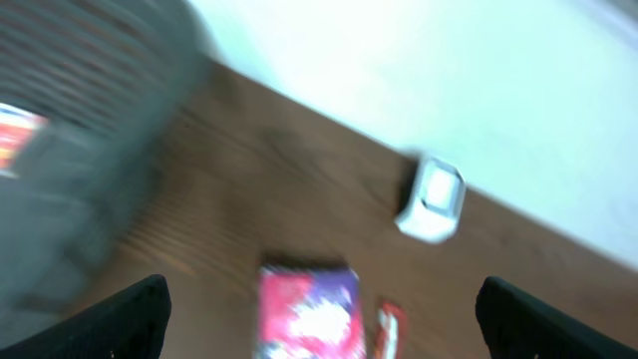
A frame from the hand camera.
measured depth of point <69, 139>: 15.5 in.
viewer distance to point <571, 286>: 27.2 in.
point <156, 228> depth: 16.7 in.
